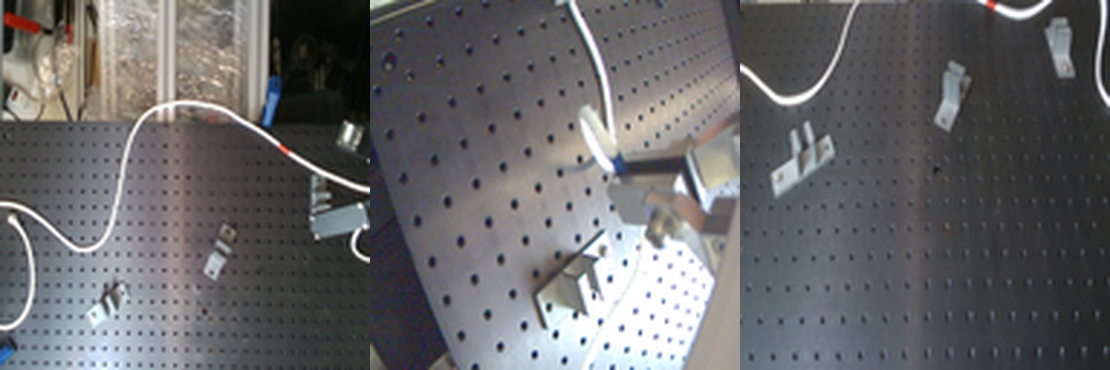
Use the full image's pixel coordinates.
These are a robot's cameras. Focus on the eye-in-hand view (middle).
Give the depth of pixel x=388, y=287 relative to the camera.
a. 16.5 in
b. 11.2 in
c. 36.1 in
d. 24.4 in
a

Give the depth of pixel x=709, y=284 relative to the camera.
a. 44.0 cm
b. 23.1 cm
a

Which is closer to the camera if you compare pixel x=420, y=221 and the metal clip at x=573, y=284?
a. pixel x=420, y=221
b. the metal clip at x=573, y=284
a

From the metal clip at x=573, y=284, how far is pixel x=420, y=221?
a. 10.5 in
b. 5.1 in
b

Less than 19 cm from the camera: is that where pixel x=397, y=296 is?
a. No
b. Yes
a

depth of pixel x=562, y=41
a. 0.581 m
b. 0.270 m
b

